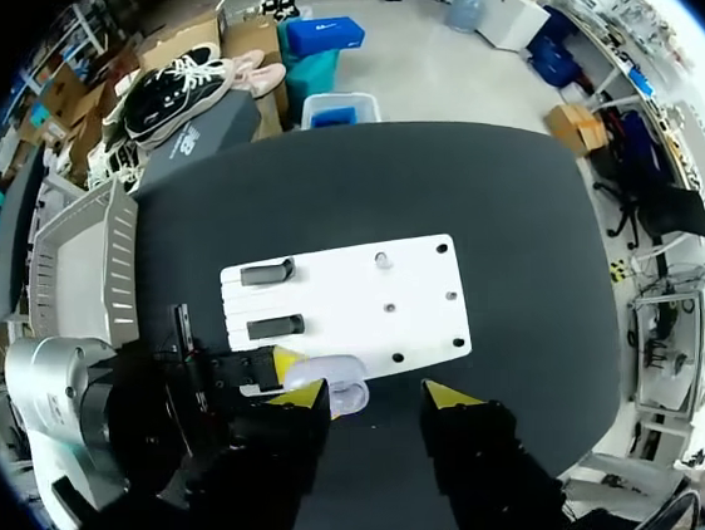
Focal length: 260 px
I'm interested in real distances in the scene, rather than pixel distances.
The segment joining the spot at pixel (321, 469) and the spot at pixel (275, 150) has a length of 17.6 in.
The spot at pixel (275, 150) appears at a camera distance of 13.7 in.
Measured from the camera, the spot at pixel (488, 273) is 13.1 in away.
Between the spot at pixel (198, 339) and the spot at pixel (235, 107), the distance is 20.4 in.
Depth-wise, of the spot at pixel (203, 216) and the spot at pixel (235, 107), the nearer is the spot at pixel (203, 216).
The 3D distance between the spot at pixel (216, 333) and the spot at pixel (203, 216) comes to 6.3 in.
